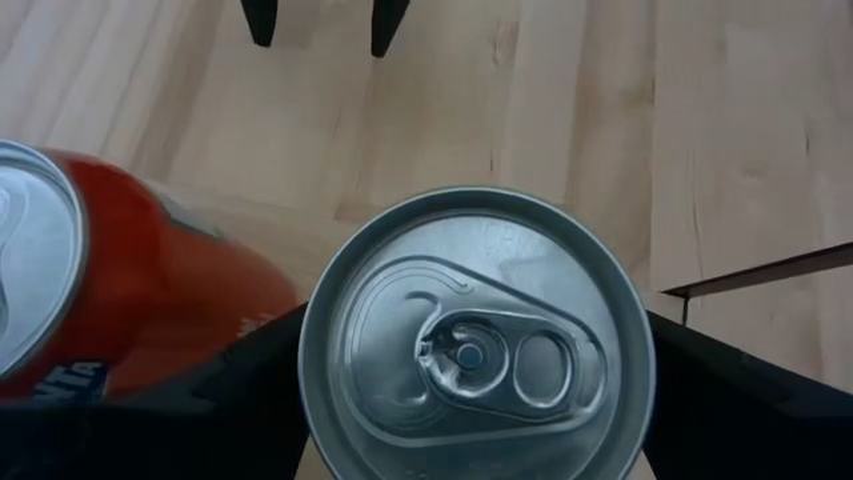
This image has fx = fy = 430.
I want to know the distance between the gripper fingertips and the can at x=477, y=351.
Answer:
0.034 m
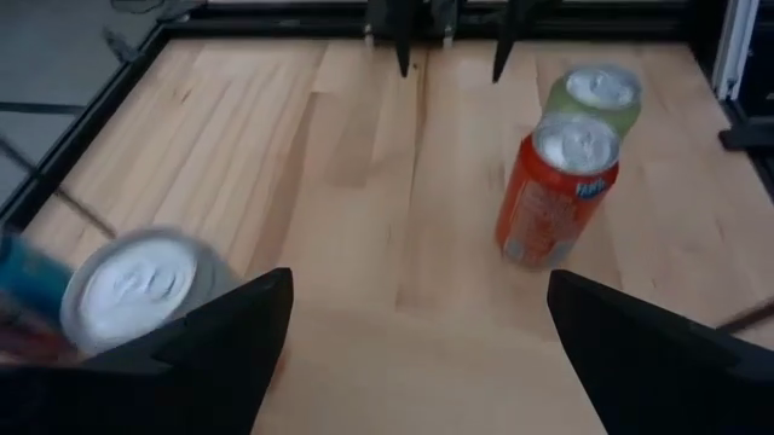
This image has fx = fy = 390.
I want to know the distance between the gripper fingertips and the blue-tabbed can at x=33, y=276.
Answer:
0.180 m
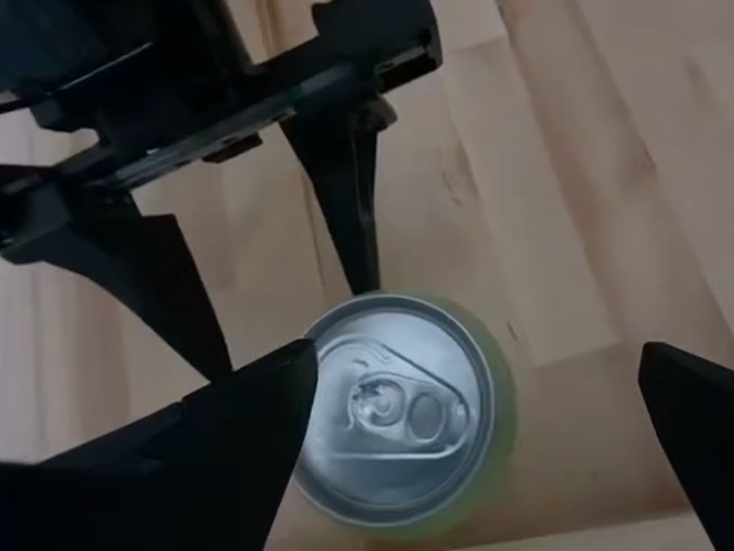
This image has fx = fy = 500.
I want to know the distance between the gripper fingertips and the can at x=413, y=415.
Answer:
0.021 m
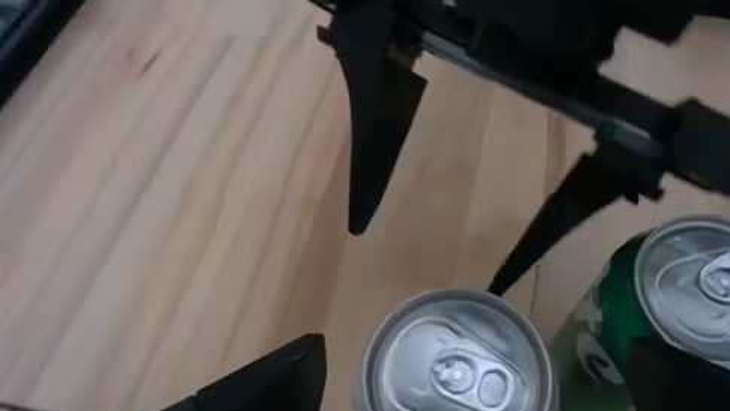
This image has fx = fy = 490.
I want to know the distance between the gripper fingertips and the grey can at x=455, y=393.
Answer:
0.041 m
